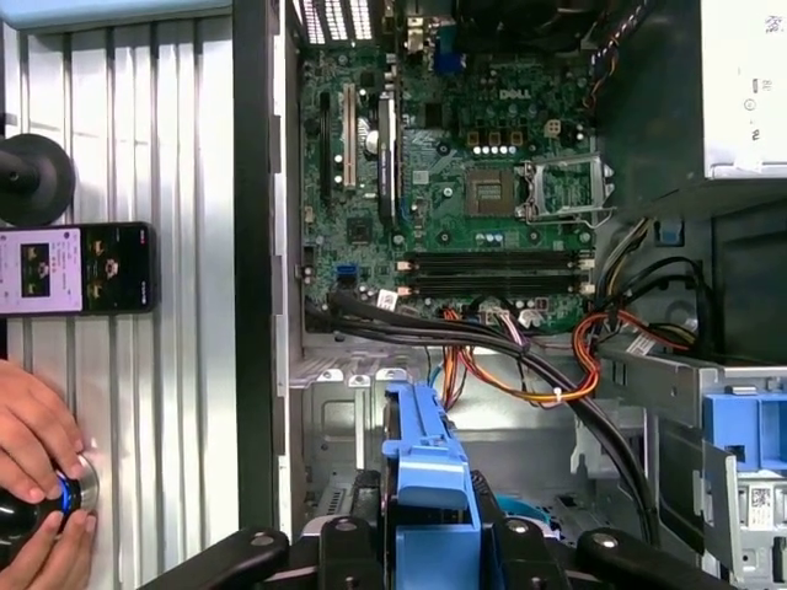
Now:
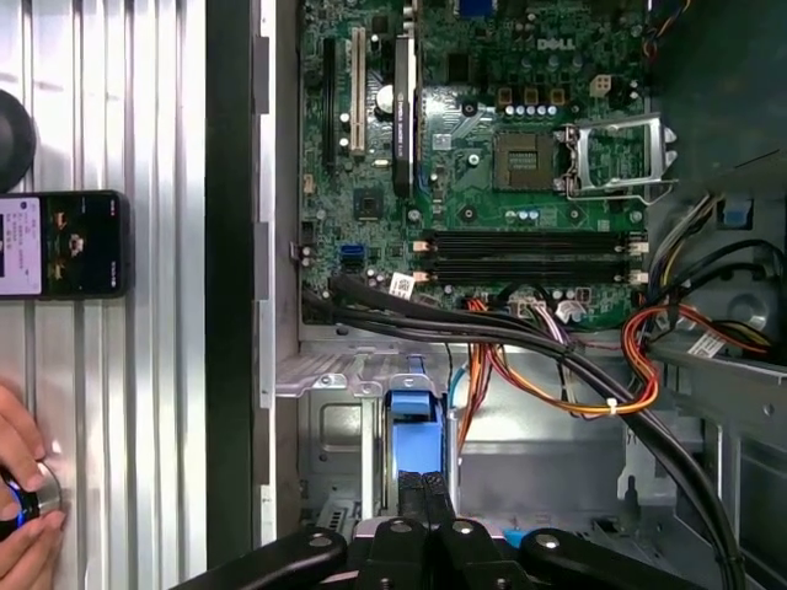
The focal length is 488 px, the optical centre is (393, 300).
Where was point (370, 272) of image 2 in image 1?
[362, 288]
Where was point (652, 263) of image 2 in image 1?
[600, 276]
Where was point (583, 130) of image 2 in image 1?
[539, 166]
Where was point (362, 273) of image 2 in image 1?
[355, 289]
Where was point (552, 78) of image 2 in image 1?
[513, 122]
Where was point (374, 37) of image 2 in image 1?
[362, 91]
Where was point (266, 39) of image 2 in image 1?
[278, 117]
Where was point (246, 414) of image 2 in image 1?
[267, 404]
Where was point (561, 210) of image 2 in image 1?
[522, 233]
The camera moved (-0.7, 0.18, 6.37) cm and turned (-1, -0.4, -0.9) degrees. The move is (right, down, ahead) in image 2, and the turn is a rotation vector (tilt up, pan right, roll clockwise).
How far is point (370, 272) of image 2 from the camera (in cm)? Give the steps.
Match in image 1: (362, 288)
Lens distortion: small
Without the rotation = (362, 288) rotated by (1, 0.4, 0.9) degrees = (366, 279)
Shift in y = 279 - 272 = 7 px, too small to triangulate
Depth ≈ 33.8 cm
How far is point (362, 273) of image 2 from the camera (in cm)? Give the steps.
Match in image 1: (355, 289)
Lens distortion: small
Without the rotation = (355, 289) rotated by (1, 0.4, 0.9) degrees = (359, 280)
Shift in y = 280 - 273 = 7 px, too small to triangulate
Depth ≈ 34.4 cm
